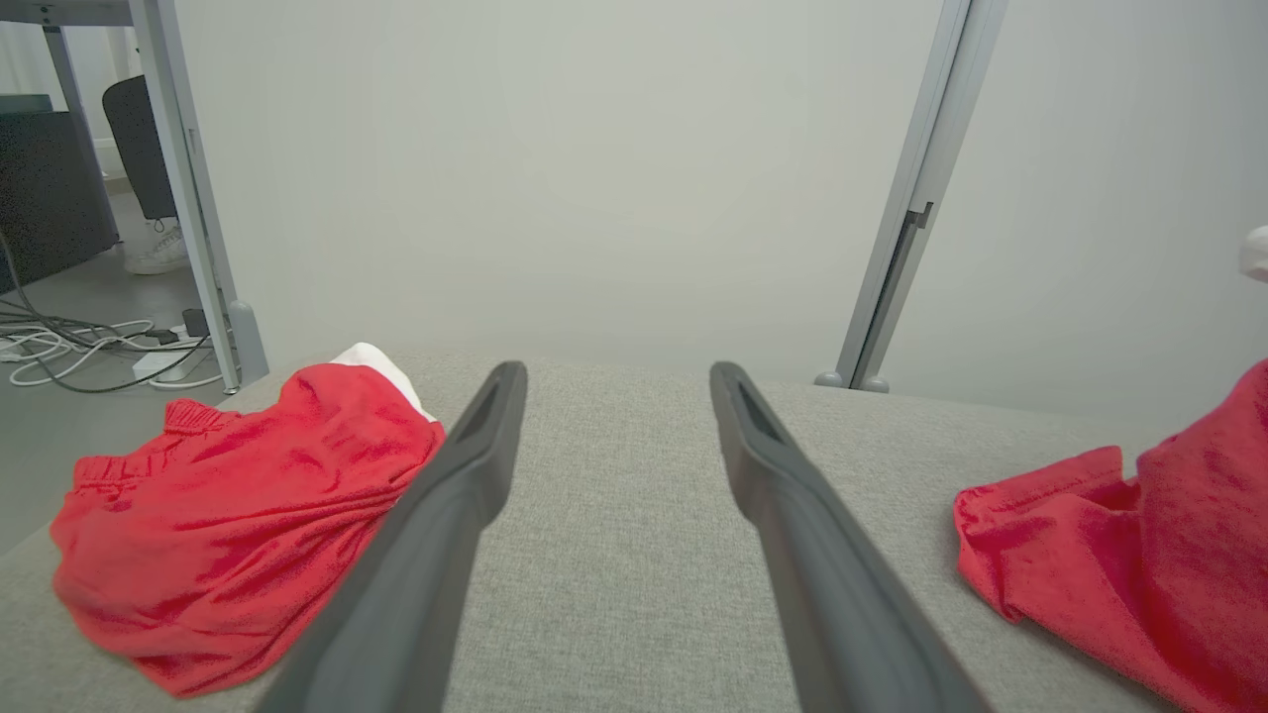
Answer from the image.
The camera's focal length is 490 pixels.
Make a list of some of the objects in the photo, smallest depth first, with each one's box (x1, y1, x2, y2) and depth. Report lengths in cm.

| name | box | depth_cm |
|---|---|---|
| red cloth garment | [51, 364, 444, 697] | 17.9 |
| white partition panel | [880, 0, 1268, 428] | 59.1 |
| white partition panel | [177, 0, 942, 381] | 64.4 |
| white power strip | [133, 340, 209, 383] | 99.7 |
| white shoe | [125, 225, 190, 275] | 143.9 |

